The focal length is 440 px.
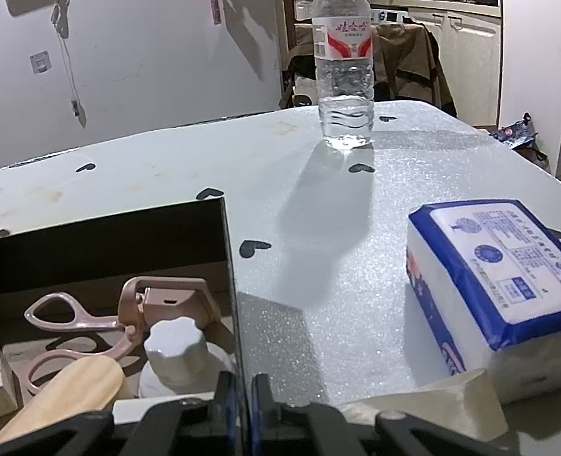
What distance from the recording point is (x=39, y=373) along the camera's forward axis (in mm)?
219

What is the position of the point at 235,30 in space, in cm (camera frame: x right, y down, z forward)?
(-11.2, -53.6, 110.0)

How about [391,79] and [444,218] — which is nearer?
[444,218]

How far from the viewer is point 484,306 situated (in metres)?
0.179

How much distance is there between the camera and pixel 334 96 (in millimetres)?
474

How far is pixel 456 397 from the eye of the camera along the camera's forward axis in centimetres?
16.1

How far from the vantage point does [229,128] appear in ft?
1.959

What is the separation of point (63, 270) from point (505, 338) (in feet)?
0.820

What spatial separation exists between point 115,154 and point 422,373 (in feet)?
1.608

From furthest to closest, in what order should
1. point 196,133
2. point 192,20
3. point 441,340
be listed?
1. point 192,20
2. point 196,133
3. point 441,340

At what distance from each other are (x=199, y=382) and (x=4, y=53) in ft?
3.934

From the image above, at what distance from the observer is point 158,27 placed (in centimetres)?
104.8

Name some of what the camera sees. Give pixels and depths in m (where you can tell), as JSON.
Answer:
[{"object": "curler", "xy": [85, 326], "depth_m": 0.233}, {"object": "white sheet", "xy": [432, 406], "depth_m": 0.165}, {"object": "water bottle", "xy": [344, 55]}]

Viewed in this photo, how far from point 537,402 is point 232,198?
306 millimetres

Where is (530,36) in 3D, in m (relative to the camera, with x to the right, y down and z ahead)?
(0.987, -0.773, 1.401)

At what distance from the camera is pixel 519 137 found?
1.543m

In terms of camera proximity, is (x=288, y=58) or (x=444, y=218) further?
(x=288, y=58)

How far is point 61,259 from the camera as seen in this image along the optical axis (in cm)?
25.0
